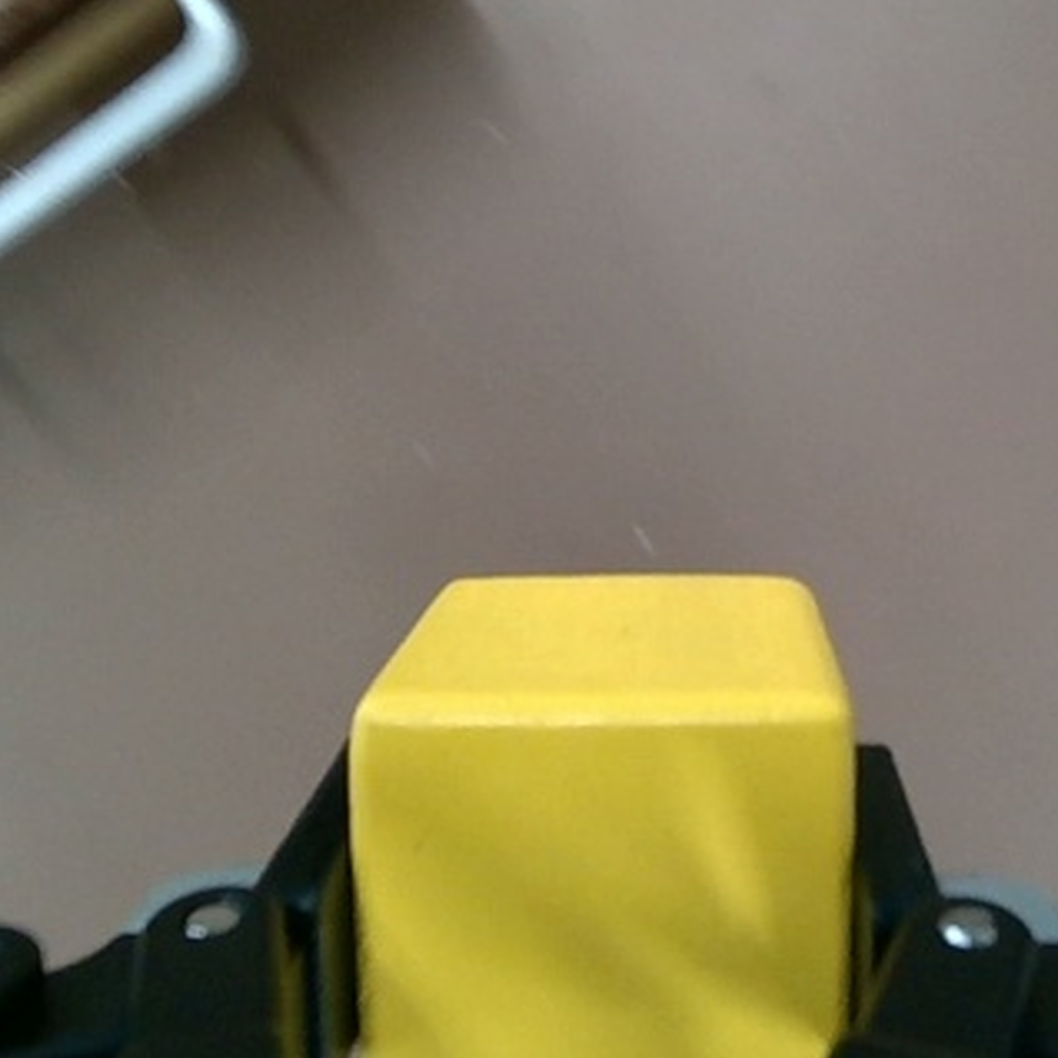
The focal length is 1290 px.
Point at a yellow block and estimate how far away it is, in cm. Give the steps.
Position in the image: (597, 763)
Edges: (354, 856), (850, 856)
Span in pixels = 850 - 354 = 496 px
True span ~ 5.1 cm
Depth = focal length * true span / span in pixels = 1290 * 5.1 / 496 = 13.3 cm
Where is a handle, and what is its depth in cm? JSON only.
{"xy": [207, 64], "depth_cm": 41.0}
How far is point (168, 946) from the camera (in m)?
0.11
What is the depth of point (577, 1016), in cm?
13.3
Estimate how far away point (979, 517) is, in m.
0.56
